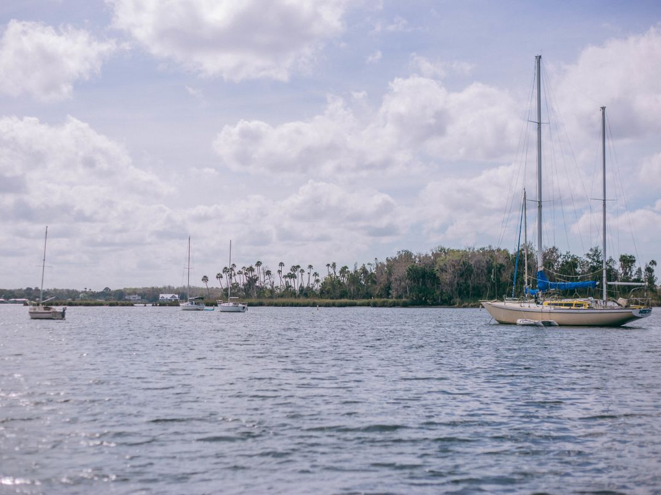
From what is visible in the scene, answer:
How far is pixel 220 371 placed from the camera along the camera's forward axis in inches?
1177

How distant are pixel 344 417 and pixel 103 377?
1385 cm

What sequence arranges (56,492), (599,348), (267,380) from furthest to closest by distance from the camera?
(599,348), (267,380), (56,492)

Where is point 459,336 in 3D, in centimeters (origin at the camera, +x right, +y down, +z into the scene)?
(1229, 856, 5796)

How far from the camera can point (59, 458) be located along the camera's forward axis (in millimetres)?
13649

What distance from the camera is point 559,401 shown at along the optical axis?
2183 cm

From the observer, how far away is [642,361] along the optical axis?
35918 millimetres

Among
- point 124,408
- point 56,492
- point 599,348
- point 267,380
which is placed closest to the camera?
point 56,492

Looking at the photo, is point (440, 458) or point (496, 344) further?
point (496, 344)

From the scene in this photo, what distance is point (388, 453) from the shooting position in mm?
14653

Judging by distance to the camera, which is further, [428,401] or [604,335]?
[604,335]

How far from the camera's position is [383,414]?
19.1 m

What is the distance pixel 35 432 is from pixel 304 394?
9780 millimetres

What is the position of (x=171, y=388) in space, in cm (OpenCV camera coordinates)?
(-640, 567, 2416)

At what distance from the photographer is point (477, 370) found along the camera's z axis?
31.1 m

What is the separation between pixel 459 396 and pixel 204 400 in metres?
9.40

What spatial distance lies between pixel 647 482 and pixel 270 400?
12503 millimetres

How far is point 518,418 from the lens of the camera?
61.7ft

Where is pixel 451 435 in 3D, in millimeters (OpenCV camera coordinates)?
(3278, 5129, 16486)

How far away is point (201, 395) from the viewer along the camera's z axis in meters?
22.5

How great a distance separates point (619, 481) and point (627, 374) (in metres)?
19.1

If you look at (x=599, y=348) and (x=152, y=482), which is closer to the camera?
(x=152, y=482)

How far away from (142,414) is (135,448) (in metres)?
4.33
